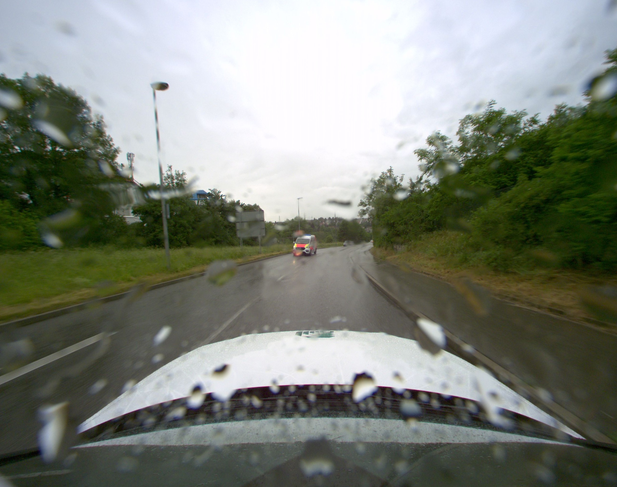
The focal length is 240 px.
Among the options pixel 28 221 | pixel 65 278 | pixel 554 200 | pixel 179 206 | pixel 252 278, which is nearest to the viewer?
pixel 554 200

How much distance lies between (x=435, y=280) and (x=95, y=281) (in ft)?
36.6

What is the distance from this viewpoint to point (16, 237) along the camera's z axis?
1339 cm

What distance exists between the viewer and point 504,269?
6.55 metres

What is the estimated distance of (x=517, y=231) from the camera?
663 cm

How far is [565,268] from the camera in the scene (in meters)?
5.15

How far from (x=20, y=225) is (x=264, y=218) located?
50.9ft

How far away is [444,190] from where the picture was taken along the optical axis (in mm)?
13760

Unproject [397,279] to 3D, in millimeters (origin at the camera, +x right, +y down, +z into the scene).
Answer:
(3303, 1300, 8669)

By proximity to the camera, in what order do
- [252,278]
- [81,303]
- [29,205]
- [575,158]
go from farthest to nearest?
[29,205]
[252,278]
[81,303]
[575,158]

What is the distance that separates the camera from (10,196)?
17.2m

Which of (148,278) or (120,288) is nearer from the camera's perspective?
(120,288)

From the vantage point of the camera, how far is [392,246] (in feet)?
68.2

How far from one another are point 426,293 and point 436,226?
11347mm

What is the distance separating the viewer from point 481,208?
8.31 meters

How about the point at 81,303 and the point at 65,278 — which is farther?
the point at 65,278

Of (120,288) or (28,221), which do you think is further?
(28,221)

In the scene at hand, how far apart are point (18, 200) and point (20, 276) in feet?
64.5

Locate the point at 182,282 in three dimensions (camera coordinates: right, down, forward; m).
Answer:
(-4.77, 1.46, 8.97)

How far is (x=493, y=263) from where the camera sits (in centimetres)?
669

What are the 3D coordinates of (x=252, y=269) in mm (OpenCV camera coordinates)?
(-3107, 1415, 13073)

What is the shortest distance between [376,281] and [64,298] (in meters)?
8.64

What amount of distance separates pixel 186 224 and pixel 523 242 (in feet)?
108
